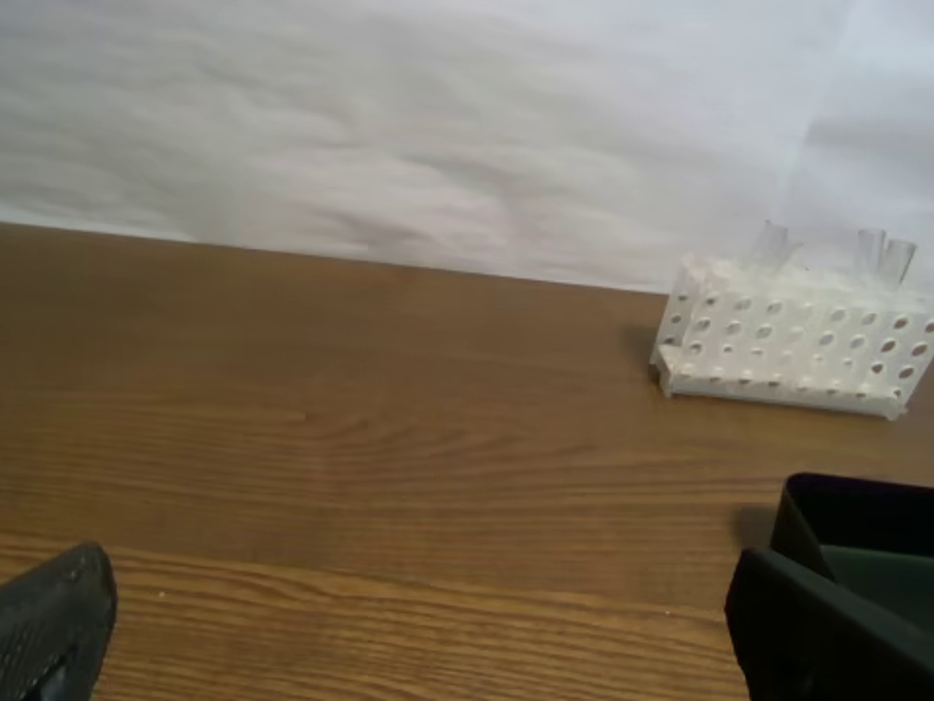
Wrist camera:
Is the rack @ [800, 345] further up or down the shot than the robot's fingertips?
up
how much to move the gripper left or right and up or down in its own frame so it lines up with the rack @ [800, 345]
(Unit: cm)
right by 25 cm, then down by 12 cm
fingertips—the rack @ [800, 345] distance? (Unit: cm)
43 cm
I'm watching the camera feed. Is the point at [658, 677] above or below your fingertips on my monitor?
below
